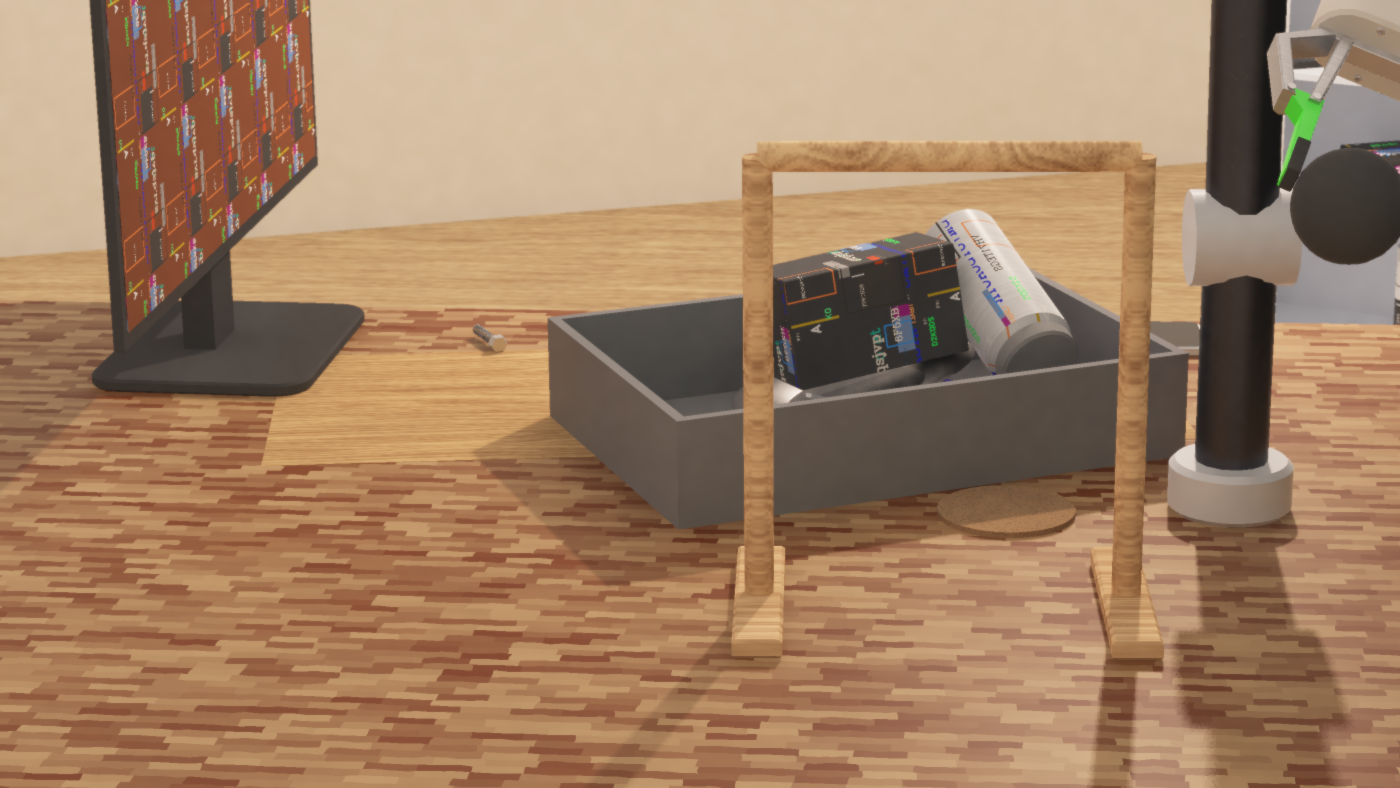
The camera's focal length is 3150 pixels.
How far away from the viewer does the bolt at (491, 339) sit?
(1) 1.46 m (2) 0.87 m (3) 0.52 m (4) 2.45 m
4

Please report the distance between the lens and the box at (866, 310).
(1) 4.14 m (2) 2.20 m
2

Can you see whether the ball at (1347, 206) or the jar at (1003, 299) is farther from the camera?
(1) the jar (2) the ball
1

depth from camera for pixel (1045, 296)
(1) 2.22 m (2) 1.04 m (3) 0.49 m (4) 4.71 m
1

checking depth order, pixel (982, 778) or pixel (586, 368) nearer the camera?
(1) pixel (586, 368) (2) pixel (982, 778)
2

Give the depth of pixel (837, 351) relative to the camera.
(1) 2.20 m (2) 0.23 m (3) 1.03 m (4) 0.49 m
1

